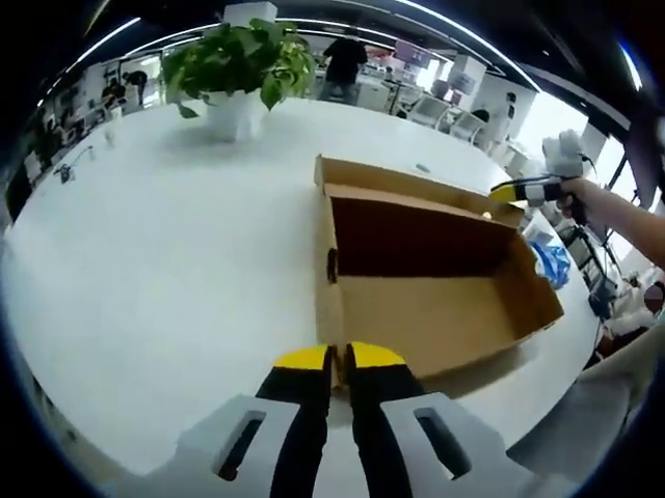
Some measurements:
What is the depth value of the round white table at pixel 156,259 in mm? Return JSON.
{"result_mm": 199}

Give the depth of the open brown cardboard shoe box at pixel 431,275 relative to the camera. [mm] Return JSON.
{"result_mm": 255}

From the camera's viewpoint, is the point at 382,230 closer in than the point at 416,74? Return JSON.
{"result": true}

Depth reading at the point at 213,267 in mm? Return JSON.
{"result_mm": 216}

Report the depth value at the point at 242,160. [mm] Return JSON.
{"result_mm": 373}

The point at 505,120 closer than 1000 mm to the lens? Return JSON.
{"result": false}

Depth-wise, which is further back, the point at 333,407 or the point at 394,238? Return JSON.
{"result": "point at 394,238"}

